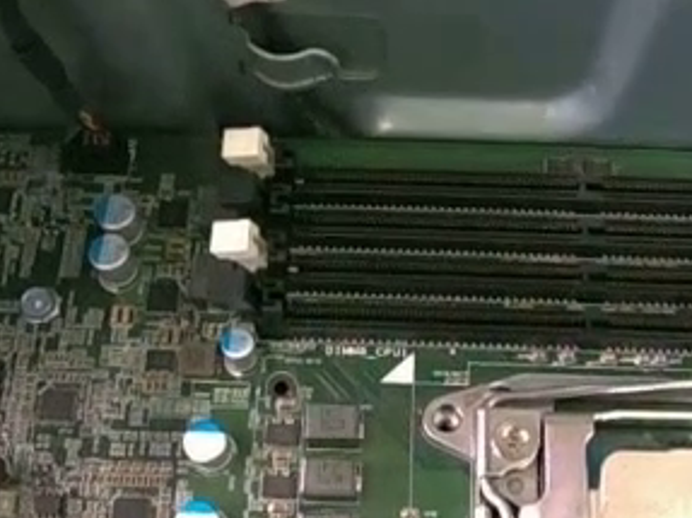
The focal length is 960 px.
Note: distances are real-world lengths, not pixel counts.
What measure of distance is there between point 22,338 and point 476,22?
107mm

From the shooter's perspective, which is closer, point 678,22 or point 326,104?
point 678,22

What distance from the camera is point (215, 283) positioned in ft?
0.584

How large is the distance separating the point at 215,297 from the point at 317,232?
0.029 m

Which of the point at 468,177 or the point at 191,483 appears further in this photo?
the point at 468,177

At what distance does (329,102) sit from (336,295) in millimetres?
42

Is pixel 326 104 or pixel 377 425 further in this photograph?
pixel 326 104

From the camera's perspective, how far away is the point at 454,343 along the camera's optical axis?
0.618 ft

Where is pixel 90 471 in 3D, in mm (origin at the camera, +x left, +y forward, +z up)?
(48, 180, -40)

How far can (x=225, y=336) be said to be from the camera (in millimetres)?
182

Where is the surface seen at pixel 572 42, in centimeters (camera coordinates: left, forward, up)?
(-4.3, 18.6, 4.1)

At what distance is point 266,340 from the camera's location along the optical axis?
0.622 ft

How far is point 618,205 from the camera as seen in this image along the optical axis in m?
0.198

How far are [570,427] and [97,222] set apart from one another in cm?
10.1

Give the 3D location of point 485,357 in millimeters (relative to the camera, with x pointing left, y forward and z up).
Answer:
(-28, 187, -20)

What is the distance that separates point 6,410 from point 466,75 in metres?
0.112

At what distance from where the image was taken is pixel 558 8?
0.584 ft

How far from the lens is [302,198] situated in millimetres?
199

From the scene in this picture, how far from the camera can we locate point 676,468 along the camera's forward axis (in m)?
0.168

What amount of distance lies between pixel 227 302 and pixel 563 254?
0.069 metres

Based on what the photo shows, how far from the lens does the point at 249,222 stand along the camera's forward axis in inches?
7.09
